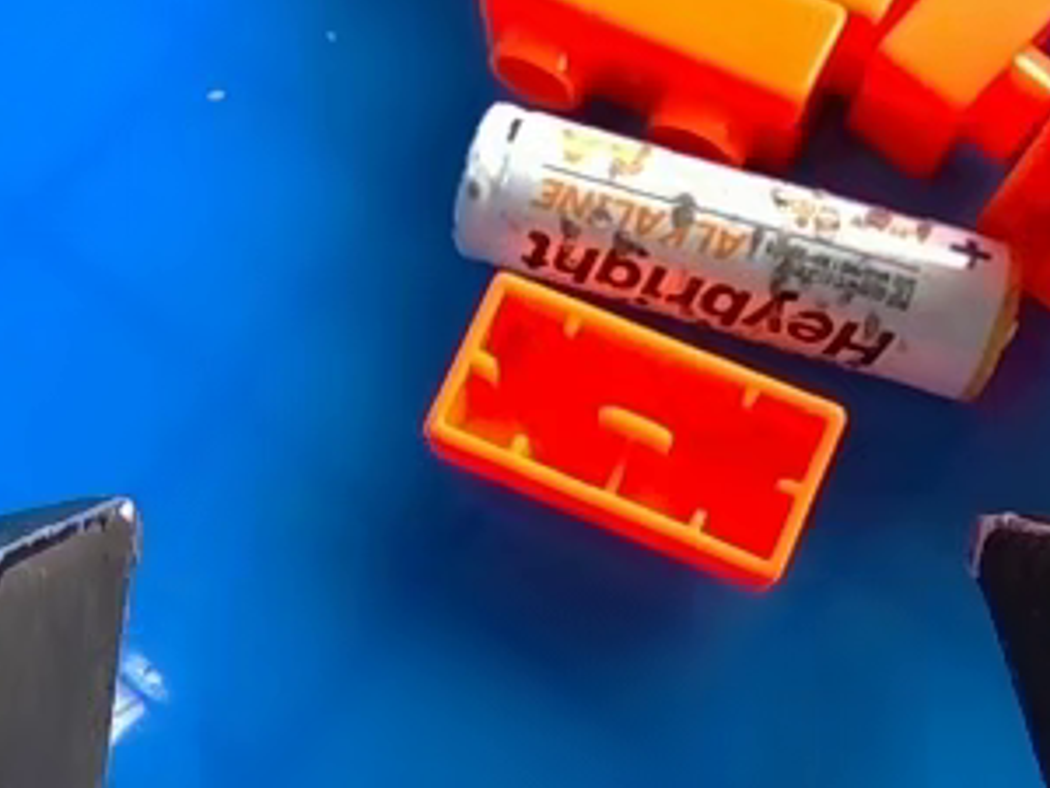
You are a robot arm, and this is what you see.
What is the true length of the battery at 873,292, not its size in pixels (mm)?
47 mm

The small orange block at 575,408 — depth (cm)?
12 cm

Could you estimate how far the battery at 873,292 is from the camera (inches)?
4 in

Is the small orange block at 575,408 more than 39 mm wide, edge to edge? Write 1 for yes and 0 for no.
0

